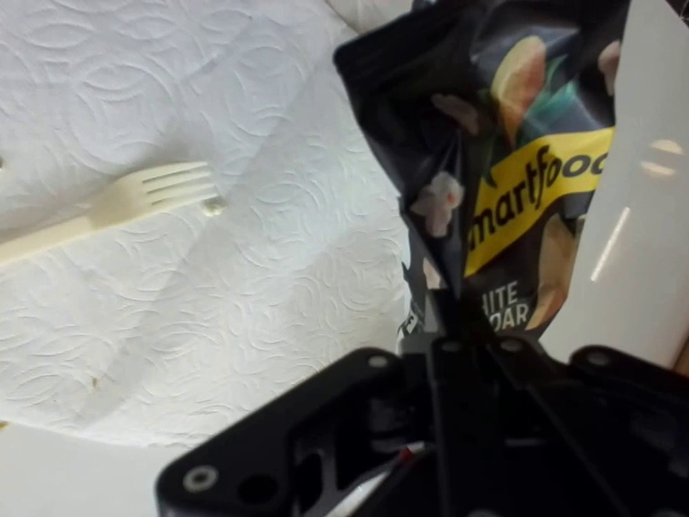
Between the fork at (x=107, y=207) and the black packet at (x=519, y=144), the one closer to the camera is the black packet.
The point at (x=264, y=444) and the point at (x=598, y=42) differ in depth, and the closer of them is the point at (x=264, y=444).
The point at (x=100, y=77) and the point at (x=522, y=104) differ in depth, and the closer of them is the point at (x=522, y=104).
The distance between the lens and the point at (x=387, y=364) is 11.8 cm.
